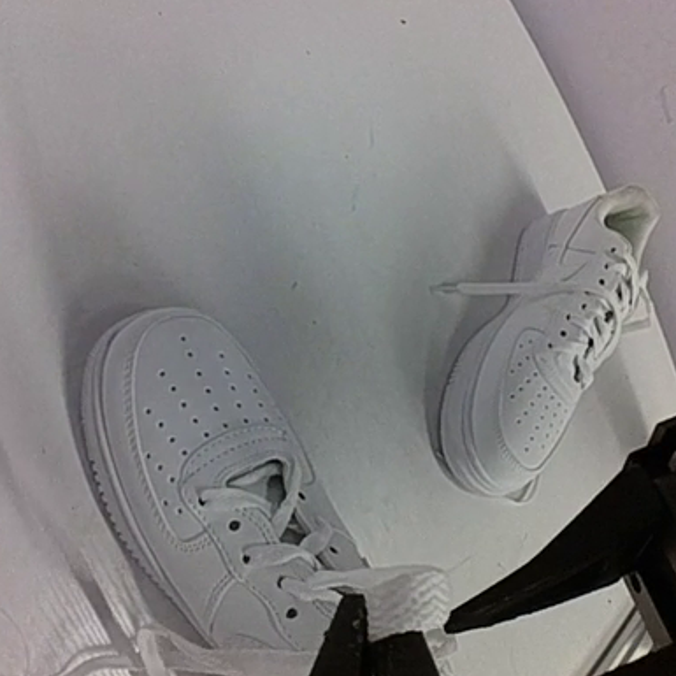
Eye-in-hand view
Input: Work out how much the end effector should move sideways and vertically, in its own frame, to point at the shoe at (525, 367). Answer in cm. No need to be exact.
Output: You'd move 9 centimeters to the right and 11 centimeters down.
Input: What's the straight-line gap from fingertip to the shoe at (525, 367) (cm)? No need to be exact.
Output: It measures 30 centimeters.
